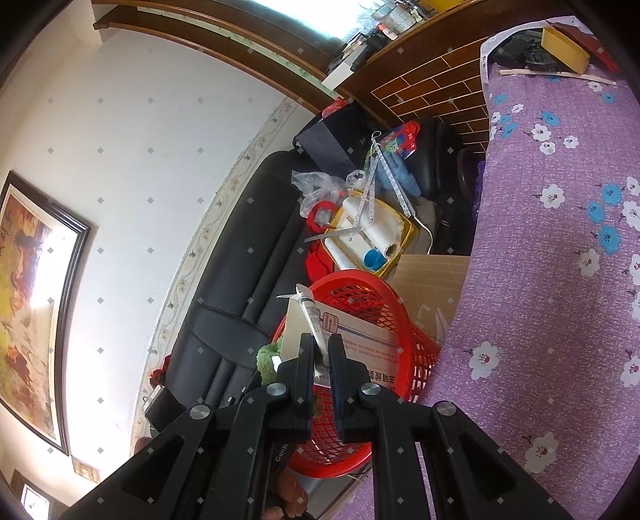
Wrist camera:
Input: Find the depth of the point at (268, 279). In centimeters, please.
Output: about 105.4cm
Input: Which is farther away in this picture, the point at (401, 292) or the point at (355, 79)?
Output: the point at (355, 79)
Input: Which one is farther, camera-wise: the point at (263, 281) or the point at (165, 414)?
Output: the point at (263, 281)
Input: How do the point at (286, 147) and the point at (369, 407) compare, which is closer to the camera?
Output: the point at (369, 407)
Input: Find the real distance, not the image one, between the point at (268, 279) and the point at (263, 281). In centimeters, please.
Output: about 2.2cm
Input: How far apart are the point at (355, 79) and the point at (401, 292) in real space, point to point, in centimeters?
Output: about 87.2cm
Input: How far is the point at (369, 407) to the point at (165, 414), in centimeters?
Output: about 13.7cm
